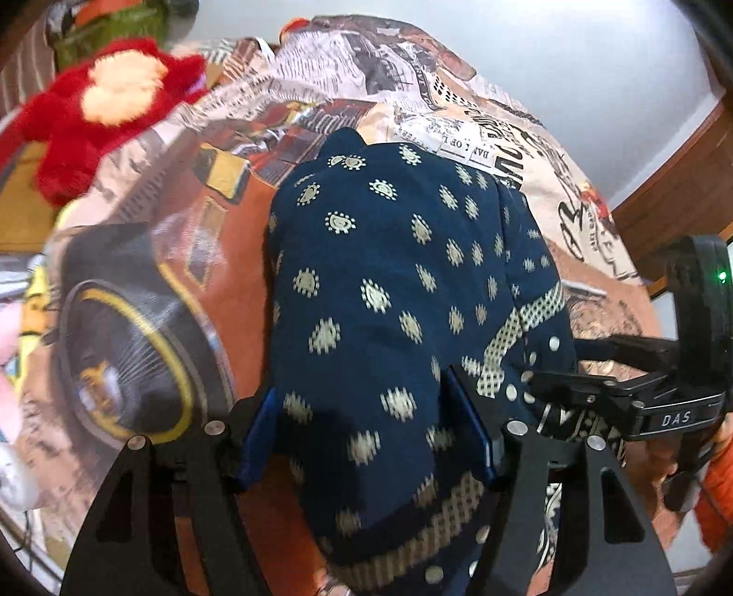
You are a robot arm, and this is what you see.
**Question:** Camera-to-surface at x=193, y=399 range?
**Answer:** 109 millimetres.

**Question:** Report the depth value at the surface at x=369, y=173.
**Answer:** 120 millimetres.

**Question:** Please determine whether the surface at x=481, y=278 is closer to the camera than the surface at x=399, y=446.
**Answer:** No.

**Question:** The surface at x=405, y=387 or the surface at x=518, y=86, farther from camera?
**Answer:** The surface at x=518, y=86.

